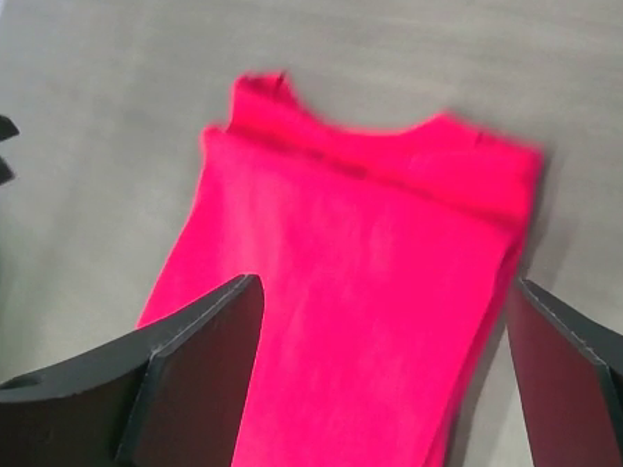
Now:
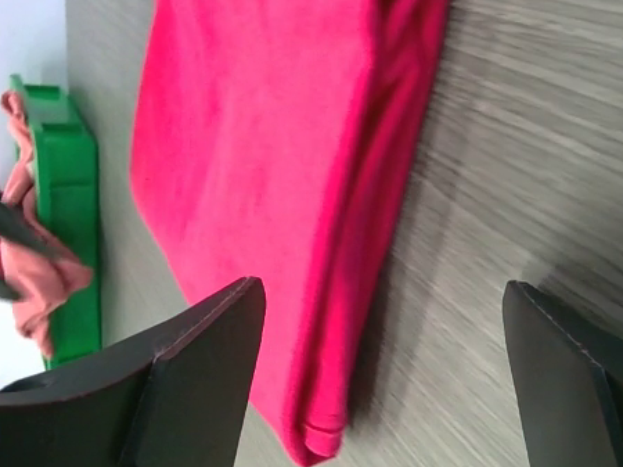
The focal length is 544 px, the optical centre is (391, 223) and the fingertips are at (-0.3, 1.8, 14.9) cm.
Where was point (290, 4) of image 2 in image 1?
[383, 240]
